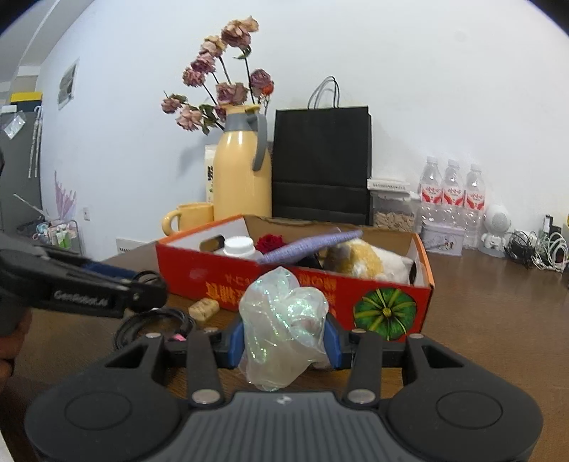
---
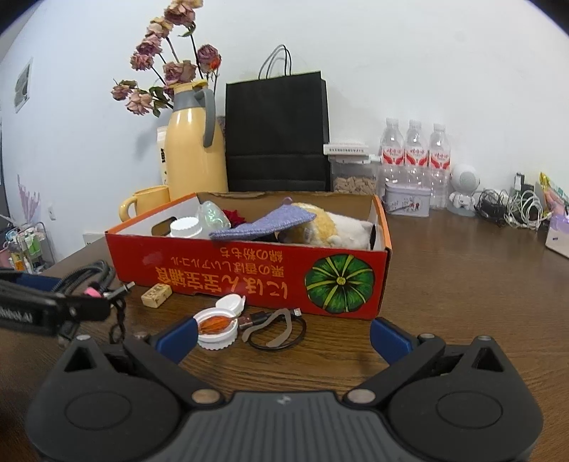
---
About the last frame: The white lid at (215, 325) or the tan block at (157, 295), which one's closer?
the white lid
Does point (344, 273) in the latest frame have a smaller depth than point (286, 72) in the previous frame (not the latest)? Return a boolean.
true
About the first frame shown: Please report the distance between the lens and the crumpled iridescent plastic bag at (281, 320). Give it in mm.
122 millimeters
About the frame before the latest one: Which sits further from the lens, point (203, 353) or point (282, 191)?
point (282, 191)
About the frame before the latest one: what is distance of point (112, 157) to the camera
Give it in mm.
1081 millimeters
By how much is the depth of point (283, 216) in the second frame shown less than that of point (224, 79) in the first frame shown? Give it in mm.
501 millimeters
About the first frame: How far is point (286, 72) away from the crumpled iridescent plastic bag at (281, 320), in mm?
813 millimeters
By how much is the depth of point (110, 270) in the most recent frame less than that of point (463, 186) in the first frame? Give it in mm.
369 millimeters
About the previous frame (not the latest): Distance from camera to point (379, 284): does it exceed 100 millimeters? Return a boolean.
true
